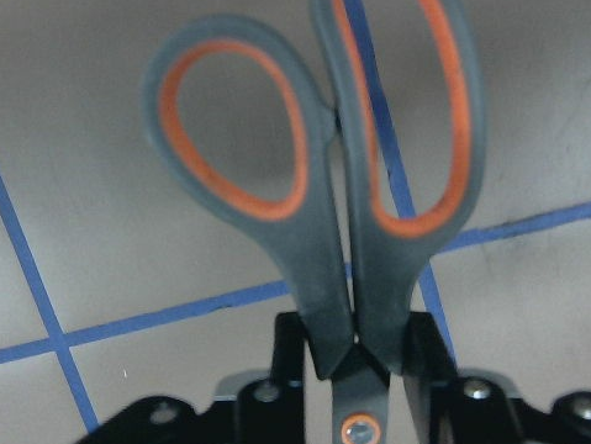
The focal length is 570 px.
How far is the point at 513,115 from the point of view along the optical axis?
0.322 meters

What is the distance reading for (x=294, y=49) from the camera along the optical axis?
17.1cm

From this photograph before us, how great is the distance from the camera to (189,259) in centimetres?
34.8

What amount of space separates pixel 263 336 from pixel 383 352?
0.683 feet

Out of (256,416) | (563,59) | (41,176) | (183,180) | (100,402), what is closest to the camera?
(256,416)

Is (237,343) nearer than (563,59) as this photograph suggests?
No

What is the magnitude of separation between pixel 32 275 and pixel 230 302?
0.409 feet

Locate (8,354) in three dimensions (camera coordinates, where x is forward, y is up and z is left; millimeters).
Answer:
(373, -85, 184)

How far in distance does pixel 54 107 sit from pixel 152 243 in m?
0.098

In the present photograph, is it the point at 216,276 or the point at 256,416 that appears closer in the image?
the point at 256,416

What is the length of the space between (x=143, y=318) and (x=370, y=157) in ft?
0.829

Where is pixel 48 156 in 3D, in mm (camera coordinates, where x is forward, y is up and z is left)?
(344, 40, 147)

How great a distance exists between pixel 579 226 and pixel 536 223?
2.6cm

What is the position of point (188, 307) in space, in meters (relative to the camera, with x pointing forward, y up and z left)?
(0.355, -0.053, 0.066)

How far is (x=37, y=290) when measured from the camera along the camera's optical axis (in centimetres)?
36.2

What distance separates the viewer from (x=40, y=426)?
0.380 meters

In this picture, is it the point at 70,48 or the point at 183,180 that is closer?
the point at 183,180

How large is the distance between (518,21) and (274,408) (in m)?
0.286

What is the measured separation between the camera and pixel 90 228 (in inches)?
13.78

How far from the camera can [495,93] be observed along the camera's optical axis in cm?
32.1

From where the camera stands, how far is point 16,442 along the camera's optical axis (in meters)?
0.384

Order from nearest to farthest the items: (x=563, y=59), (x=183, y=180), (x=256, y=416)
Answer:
(x=256, y=416), (x=183, y=180), (x=563, y=59)

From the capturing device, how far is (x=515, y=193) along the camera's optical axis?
32.9 cm
